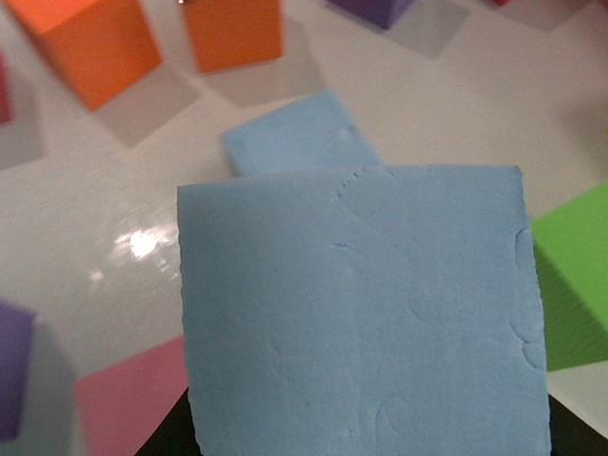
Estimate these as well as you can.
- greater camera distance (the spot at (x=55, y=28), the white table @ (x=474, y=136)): white table @ (x=474, y=136)
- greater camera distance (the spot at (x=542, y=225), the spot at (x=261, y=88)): spot at (x=261, y=88)
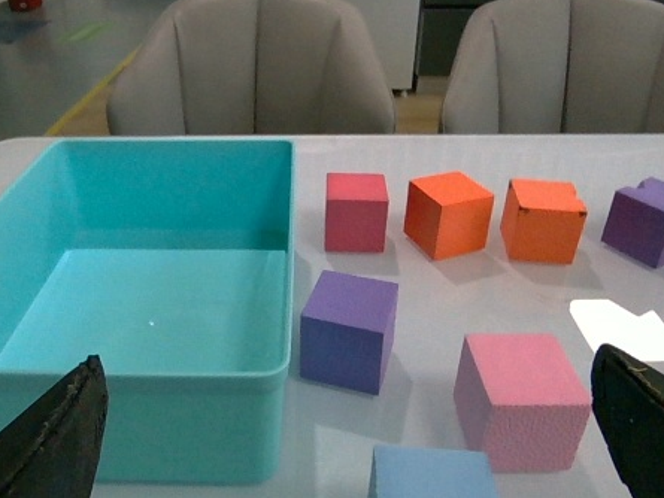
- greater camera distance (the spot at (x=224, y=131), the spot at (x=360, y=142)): spot at (x=224, y=131)
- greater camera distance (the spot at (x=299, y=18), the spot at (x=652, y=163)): spot at (x=299, y=18)
